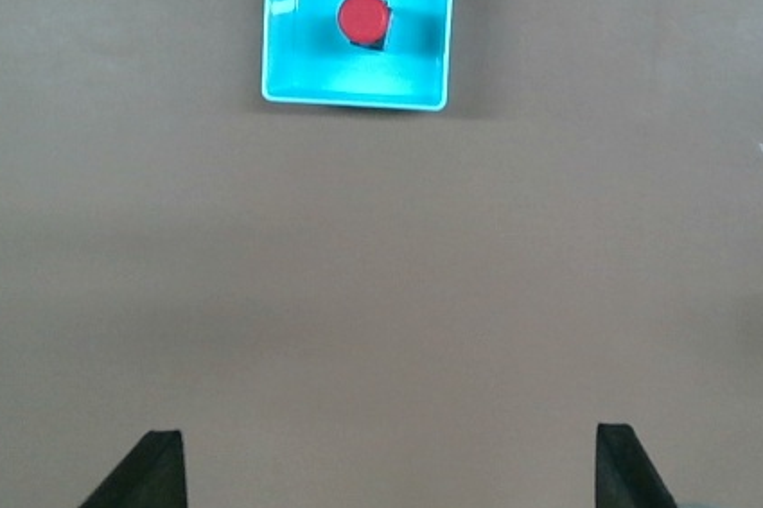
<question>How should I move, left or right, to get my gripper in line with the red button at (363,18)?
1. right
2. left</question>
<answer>2.</answer>
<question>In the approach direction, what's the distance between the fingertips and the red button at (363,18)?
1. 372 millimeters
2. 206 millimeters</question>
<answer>1.</answer>
